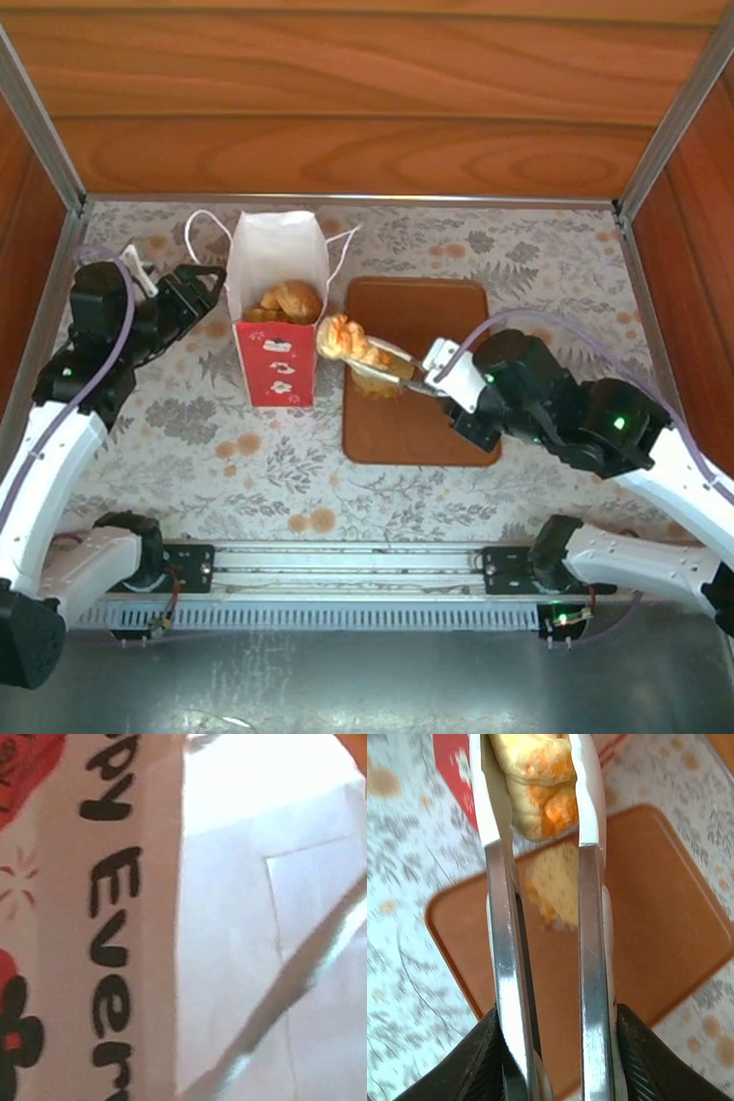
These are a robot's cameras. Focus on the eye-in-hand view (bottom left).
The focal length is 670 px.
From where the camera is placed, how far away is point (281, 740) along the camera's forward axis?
227mm

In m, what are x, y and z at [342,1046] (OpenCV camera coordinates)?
(0.054, 0.044, 0.234)

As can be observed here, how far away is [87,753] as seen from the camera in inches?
6.36

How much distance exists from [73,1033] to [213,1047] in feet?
0.419

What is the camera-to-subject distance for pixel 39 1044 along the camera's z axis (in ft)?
0.492

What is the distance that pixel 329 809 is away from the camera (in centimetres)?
25.4

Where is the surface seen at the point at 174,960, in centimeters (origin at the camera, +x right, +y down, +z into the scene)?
(-0.2, 0.8, 12.6)

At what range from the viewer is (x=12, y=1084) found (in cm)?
15.3

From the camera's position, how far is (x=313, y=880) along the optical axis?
10.03 inches

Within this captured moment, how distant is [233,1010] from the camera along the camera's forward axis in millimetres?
262

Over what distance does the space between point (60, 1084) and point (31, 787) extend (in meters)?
0.078

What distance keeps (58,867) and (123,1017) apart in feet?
0.143

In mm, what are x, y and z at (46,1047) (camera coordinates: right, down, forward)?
(-30, 29, 148)

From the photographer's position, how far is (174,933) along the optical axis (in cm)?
12.8

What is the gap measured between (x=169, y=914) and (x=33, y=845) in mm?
54

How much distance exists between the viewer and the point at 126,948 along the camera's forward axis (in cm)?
13.6

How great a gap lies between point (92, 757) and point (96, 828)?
0.021 metres
